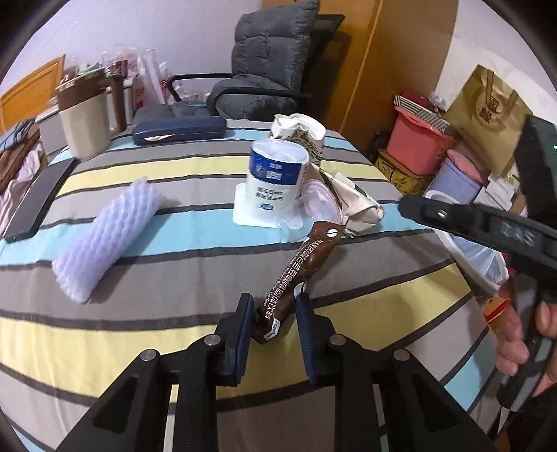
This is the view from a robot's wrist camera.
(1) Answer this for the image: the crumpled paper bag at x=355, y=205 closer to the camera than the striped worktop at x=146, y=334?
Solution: No
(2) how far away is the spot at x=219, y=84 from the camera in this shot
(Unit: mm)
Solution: 570 mm
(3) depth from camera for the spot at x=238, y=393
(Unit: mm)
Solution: 93 mm
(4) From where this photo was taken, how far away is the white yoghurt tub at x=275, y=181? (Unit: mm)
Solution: 153 mm
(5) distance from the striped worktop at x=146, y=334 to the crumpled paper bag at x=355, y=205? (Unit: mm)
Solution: 173 mm
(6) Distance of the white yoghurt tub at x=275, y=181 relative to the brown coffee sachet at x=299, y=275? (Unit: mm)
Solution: 72 mm
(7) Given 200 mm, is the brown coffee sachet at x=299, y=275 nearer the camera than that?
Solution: Yes
